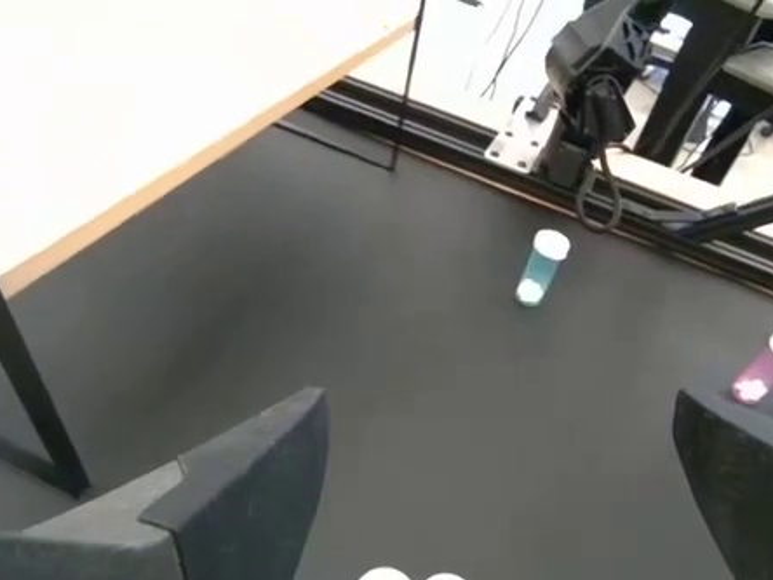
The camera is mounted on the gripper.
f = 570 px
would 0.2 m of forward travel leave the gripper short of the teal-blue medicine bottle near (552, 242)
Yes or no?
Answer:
Yes
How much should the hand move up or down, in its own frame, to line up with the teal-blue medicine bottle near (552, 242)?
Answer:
0.039 m down
